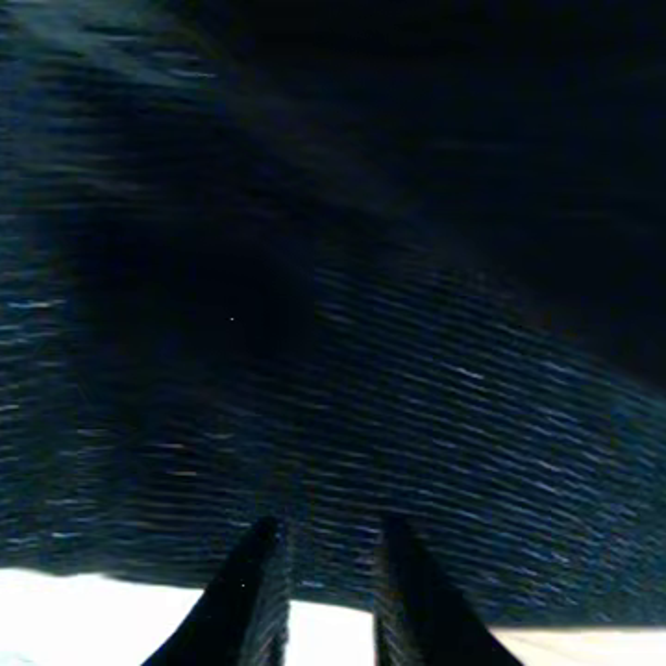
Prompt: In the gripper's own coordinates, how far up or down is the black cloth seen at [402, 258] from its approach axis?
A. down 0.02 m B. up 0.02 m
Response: B

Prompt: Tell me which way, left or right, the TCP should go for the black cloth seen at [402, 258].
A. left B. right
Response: B

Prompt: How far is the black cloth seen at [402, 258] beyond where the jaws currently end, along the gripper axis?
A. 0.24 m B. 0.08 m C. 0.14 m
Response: B

